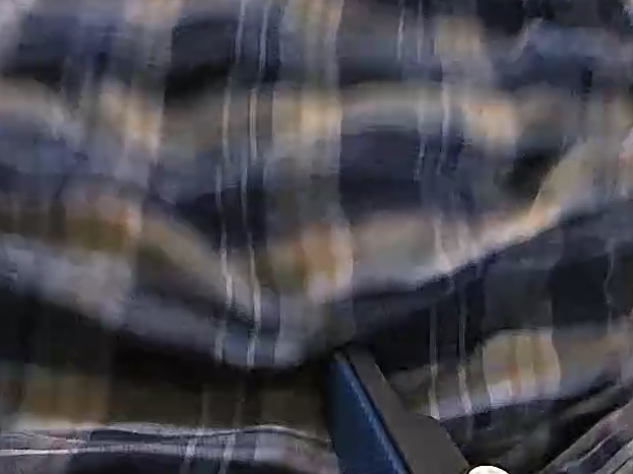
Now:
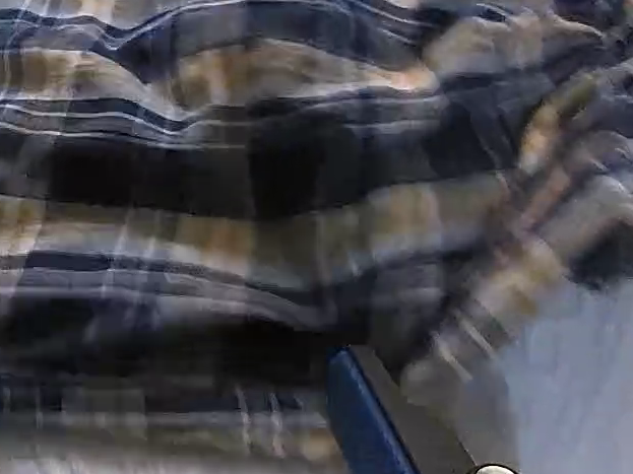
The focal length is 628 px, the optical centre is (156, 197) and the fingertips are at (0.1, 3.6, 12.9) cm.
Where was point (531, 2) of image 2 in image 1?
[621, 135]
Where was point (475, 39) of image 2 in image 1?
[579, 176]
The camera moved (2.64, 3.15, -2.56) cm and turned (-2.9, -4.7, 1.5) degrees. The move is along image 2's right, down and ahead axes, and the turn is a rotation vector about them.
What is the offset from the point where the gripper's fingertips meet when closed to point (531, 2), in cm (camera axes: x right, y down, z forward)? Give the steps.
Same point in image 1: (621, 135)
Lens distortion: too large to triangulate
Depth by eye: about 14.6 cm
Right of the camera: about 10.4 cm
Down from the camera: about -5.4 cm
Offset = (right, down, depth) - fingertips = (10.4, -5.4, 14.6) - (0.1, 3.6, 12.9) = (10.3, -9.0, 1.7) cm
Between the fingers? no
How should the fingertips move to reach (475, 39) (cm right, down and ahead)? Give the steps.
Same point in image 1: (579, 176)
Lens distortion: too large to triangulate
Depth by eye: about 14.0 cm
Right of the camera: about 8.0 cm
Down from the camera: about -4.0 cm
Offset = (right, down, depth) - fingertips = (8.0, -4.0, 14.0) - (0.1, 3.6, 12.9) = (7.9, -7.6, 1.1) cm
Between the fingers? no
